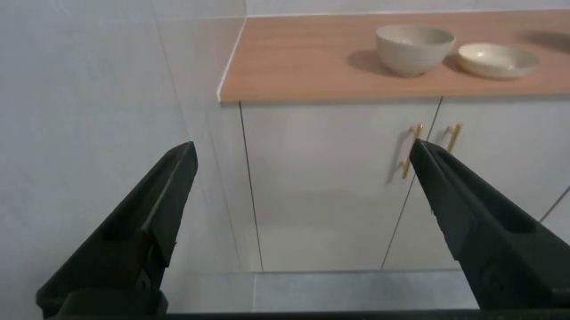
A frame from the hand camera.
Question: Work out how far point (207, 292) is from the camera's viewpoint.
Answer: 44.5 cm

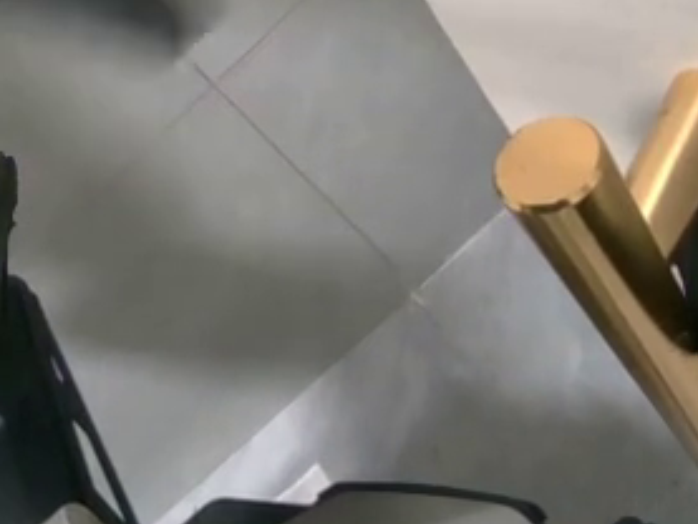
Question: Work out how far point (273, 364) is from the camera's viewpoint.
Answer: 88.7 cm

